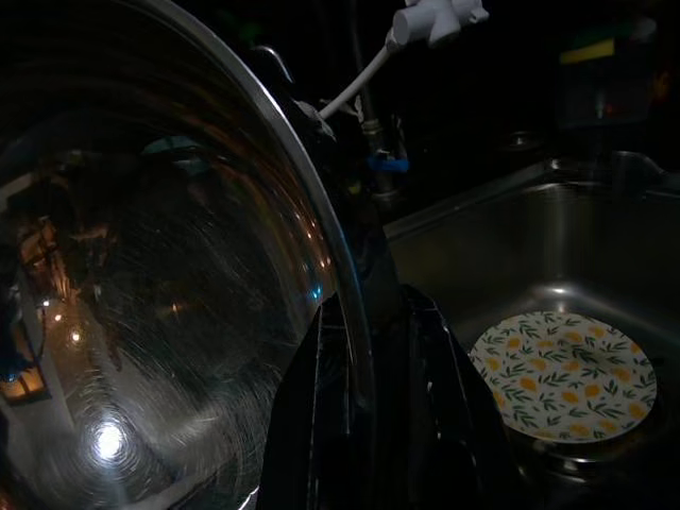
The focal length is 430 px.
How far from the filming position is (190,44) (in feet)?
0.25

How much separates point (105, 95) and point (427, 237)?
0.46 metres

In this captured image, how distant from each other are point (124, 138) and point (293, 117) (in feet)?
0.28

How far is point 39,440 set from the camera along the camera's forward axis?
14.6 cm

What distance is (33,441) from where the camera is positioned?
14.6 cm

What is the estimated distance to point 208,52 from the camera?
72mm

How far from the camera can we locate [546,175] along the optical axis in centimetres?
59.3

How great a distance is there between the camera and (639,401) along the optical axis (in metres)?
0.41

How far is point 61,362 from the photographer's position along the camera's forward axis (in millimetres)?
147

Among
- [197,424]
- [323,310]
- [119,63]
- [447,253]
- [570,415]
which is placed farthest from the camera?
[447,253]

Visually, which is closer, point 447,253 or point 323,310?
point 323,310

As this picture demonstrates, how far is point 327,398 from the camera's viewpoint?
2.70 inches

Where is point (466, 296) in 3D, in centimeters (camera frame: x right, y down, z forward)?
(16.7, 5.9, 58.7)

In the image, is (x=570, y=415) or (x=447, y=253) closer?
(x=570, y=415)

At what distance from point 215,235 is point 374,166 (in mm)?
440

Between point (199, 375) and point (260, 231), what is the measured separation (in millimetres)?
51

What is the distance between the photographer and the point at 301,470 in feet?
0.20

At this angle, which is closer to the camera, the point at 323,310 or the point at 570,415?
the point at 323,310

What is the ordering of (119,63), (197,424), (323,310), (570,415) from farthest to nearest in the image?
(570,415) → (197,424) → (119,63) → (323,310)

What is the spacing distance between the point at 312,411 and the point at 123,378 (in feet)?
0.34

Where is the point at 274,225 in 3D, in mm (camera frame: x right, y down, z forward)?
(-19, -7, 116)

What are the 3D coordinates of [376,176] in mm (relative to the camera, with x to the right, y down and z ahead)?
(42, -99, 557)

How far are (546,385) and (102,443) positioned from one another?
436mm
